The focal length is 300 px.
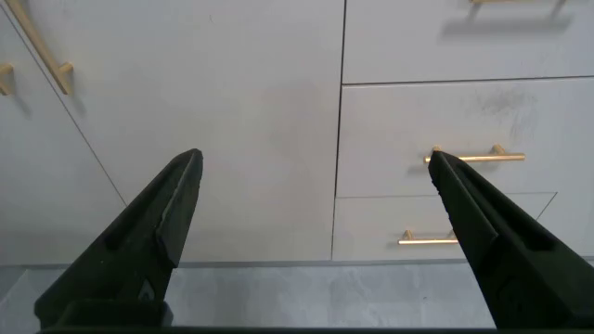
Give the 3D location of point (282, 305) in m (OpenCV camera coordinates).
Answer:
(-0.031, 0.337, 0.735)

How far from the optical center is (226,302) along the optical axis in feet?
2.449

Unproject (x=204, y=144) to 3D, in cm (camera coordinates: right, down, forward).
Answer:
(-15.6, -3.8, 52.4)

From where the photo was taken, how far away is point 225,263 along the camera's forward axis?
83.1cm

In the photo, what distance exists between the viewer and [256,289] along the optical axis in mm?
768

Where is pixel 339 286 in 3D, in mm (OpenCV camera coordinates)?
(110, 303, 768)

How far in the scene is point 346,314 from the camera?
2.350ft

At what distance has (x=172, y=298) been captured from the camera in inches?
30.20

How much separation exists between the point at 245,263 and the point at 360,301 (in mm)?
314

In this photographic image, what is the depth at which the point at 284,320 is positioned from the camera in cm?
71.1

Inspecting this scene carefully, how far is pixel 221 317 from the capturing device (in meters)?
0.720

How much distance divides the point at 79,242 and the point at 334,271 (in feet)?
2.149

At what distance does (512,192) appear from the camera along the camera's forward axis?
591 mm

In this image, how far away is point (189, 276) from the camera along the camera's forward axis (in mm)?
804
